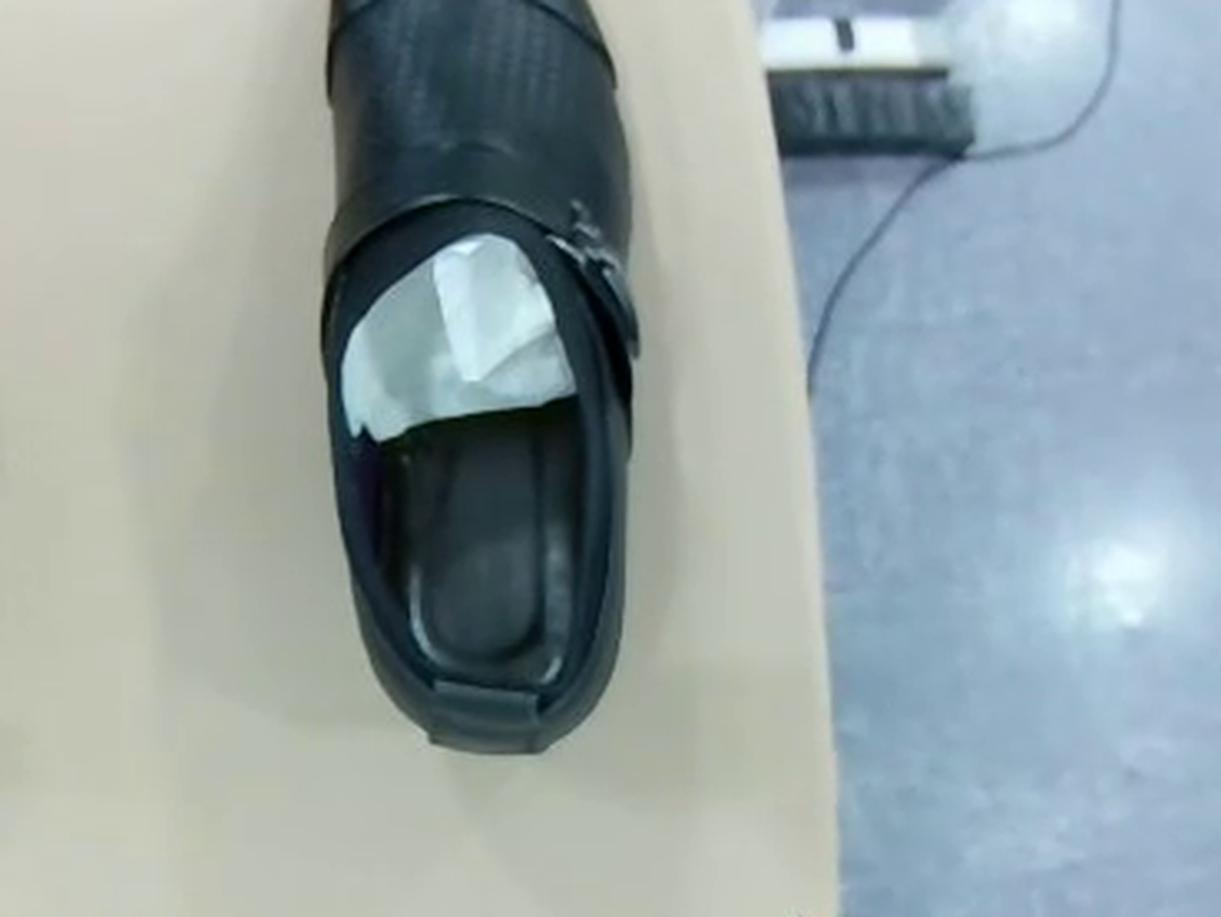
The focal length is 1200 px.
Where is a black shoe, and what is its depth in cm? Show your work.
Position in the image: (474, 77)
Endpoints: (325, 299), (627, 299)
Apparent size = 627 - 325 = 302 px
Physical size ≈ 7.3 cm
Depth = focal length * physical size / apparent size = 1200 * 7.3 / 302 = 29.0 cm
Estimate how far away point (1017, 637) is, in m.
1.201
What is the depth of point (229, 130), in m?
0.362
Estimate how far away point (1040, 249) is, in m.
1.182
